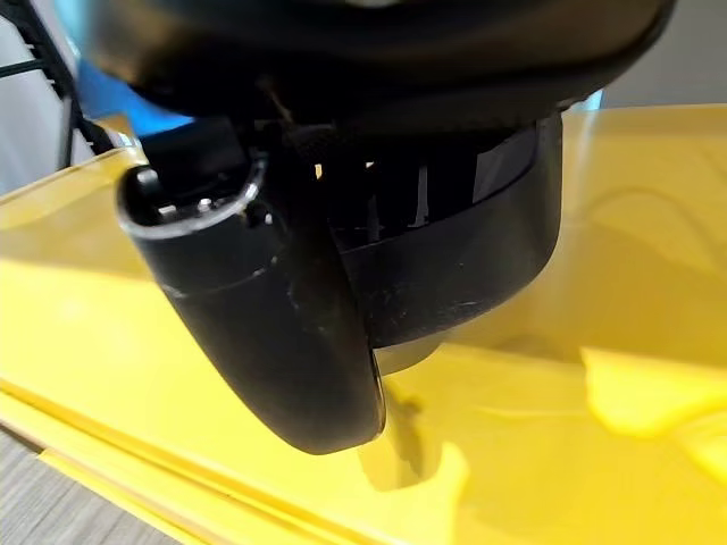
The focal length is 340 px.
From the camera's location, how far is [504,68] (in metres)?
0.049

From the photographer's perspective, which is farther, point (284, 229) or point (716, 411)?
point (716, 411)

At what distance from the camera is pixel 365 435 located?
77 mm

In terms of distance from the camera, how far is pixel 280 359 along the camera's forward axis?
0.062 m

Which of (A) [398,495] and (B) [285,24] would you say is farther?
(A) [398,495]

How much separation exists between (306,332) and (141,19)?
0.158ft

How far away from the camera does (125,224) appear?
5.2 cm

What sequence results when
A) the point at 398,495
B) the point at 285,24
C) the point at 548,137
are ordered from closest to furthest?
the point at 285,24 → the point at 548,137 → the point at 398,495

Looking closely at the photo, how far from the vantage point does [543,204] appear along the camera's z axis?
7.9cm

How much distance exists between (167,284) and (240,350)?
0.016 metres

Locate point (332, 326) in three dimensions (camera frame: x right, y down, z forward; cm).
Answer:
(-0.6, 0.8, 6.5)

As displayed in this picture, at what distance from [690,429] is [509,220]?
13.4 centimetres

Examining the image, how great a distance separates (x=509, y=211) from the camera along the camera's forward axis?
7.5cm

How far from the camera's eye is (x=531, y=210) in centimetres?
7.8

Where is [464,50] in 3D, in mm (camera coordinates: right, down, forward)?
(14, -31, 46)

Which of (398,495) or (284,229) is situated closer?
(284,229)

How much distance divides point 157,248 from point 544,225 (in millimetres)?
81

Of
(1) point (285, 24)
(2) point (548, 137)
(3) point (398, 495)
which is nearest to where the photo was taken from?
(1) point (285, 24)

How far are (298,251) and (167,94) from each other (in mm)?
29

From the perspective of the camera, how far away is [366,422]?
0.075m

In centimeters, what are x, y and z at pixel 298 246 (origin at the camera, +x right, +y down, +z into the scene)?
(-1.1, -0.6, 5.8)

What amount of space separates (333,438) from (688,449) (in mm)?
147

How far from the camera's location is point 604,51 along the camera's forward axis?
0.049 m
